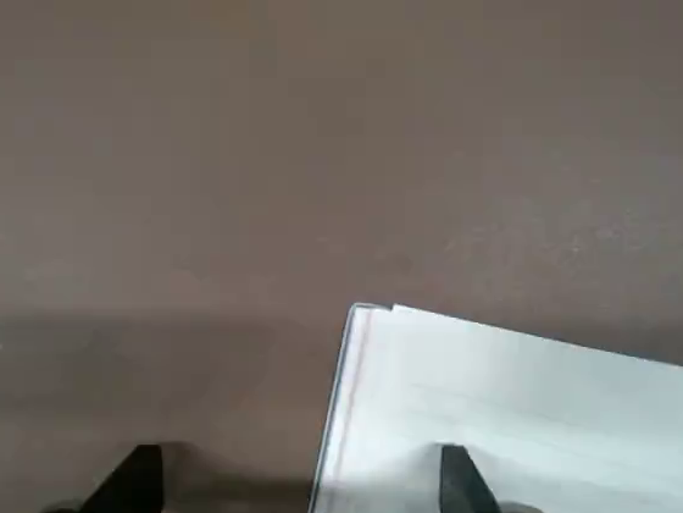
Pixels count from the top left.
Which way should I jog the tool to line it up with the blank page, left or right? Right
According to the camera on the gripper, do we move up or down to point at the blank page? Up
